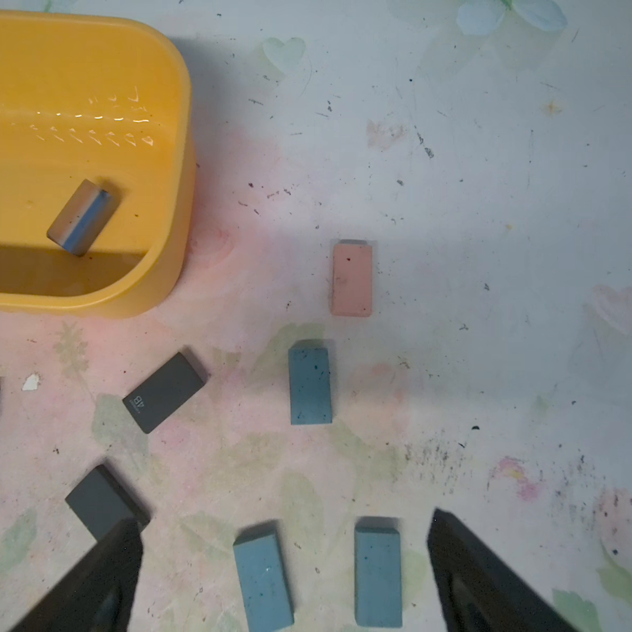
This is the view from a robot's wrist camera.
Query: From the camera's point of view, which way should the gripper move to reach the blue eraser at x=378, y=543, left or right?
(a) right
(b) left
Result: (a) right
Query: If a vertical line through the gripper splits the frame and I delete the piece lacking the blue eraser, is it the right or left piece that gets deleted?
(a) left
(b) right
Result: (a) left
